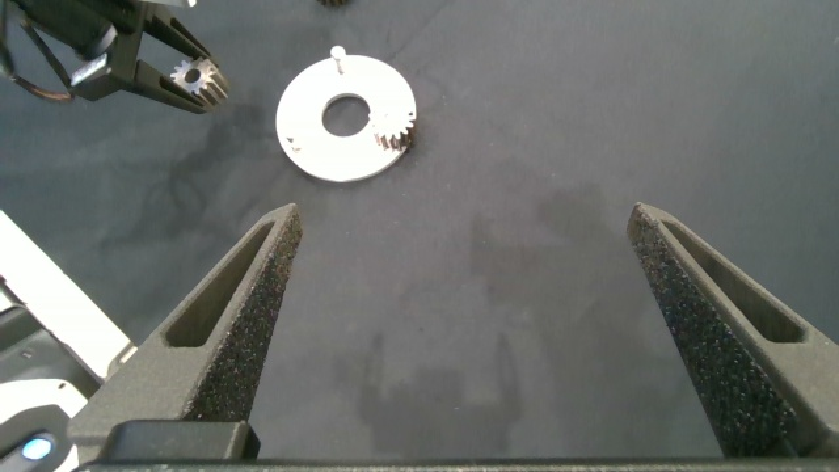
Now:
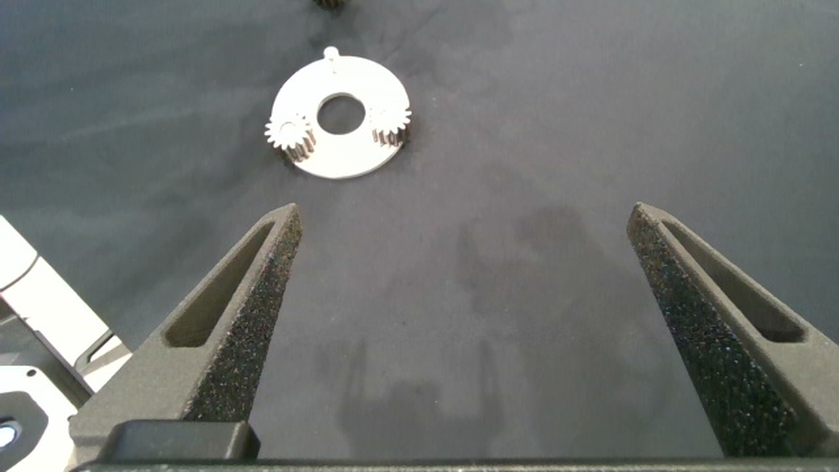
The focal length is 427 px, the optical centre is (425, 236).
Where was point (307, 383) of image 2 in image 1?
[326, 392]
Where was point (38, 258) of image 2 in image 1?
[62, 275]
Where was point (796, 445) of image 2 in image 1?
on the gripper
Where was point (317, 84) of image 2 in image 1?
[323, 85]
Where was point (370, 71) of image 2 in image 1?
[376, 70]
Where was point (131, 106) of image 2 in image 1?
[142, 118]
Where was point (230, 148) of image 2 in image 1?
[240, 156]
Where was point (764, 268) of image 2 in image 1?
[798, 261]
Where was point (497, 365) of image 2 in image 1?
[517, 369]
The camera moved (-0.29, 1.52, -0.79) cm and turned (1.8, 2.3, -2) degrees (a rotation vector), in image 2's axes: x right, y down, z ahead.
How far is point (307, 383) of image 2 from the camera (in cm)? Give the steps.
In image 1: (326, 392)
Lens distortion: small
Without the rotation = (326, 392) rotated by (-1.8, -2.3, 2) degrees = (301, 405)
Shift in y = 405 - 383 = 22 px
Pixels from centre = 405 - 236 = 169 px
Depth = (focal length * move down - pixels from centre * move ahead) / shift = (427 * 1.52 - 169 * (-0.79)) / 22 = (649.04 - (-133.51)) / 22 = 782.55 / 22 = 35.6 cm
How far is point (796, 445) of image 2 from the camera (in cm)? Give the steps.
In image 1: it moves with the camera, so can't triangulate
Depth ≈ 6.6 cm
